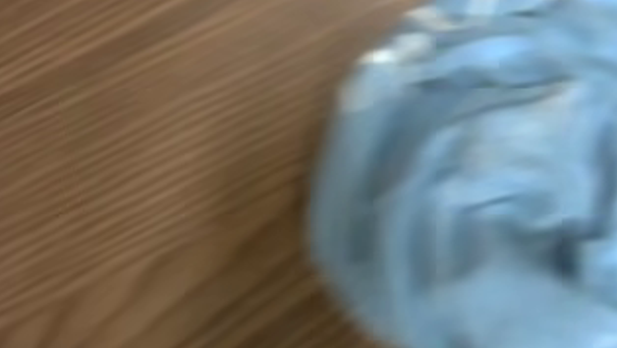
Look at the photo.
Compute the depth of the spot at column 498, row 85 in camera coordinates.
Close to 24.0 cm.
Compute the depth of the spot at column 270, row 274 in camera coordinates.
Close to 29.6 cm.
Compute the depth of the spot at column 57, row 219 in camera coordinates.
Close to 30.7 cm.
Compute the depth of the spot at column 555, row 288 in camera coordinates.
Close to 21.7 cm.
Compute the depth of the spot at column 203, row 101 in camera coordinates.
Close to 29.4 cm.
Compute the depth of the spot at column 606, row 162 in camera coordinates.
Close to 21.9 cm.
